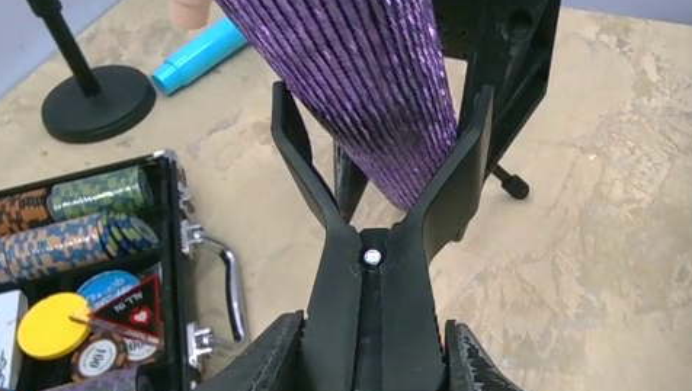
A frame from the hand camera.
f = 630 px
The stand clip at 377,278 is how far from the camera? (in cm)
13.4 centimeters

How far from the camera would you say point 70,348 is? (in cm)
43.4 centimeters

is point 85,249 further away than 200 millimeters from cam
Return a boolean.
true

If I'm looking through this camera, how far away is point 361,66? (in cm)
13.7 centimeters

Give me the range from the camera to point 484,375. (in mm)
102 millimeters

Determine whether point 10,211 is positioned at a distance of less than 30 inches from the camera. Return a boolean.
true

